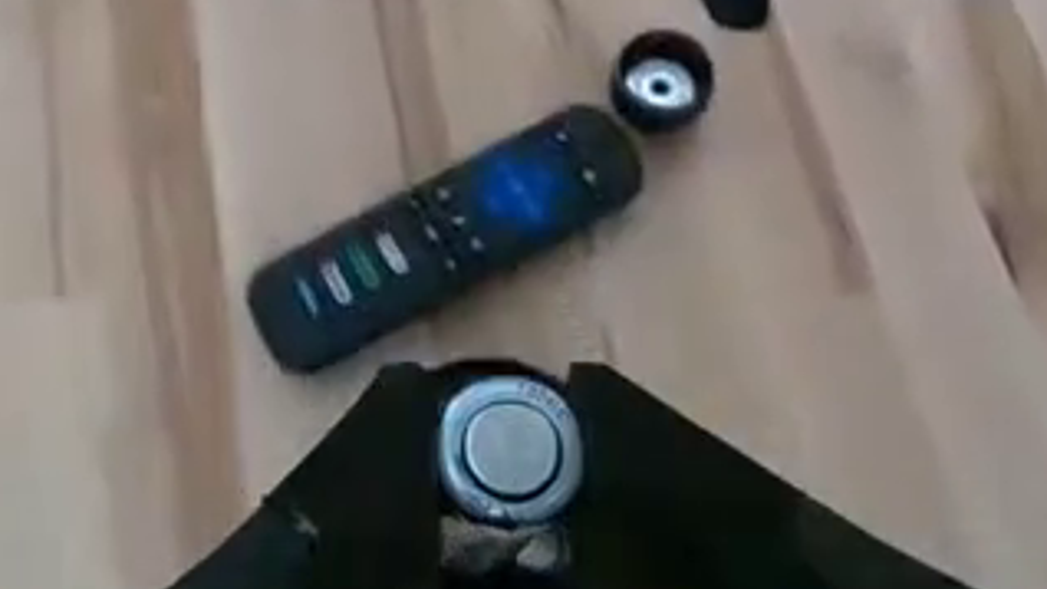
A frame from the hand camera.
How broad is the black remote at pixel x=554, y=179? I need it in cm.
3.7 cm
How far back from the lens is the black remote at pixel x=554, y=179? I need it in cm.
35.7 cm
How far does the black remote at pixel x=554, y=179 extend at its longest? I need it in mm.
139 mm
